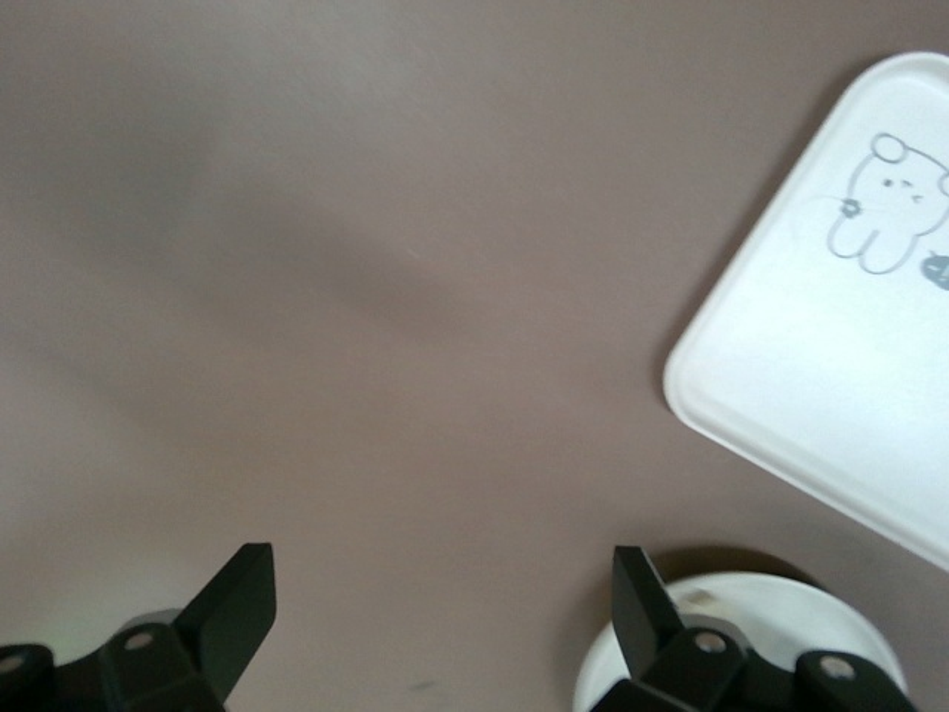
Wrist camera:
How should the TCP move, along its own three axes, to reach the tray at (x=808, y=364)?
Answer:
0.196m to the right, 0.047m up and 0.163m forward
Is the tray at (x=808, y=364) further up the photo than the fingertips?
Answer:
Yes
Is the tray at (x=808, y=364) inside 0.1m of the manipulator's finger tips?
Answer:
No
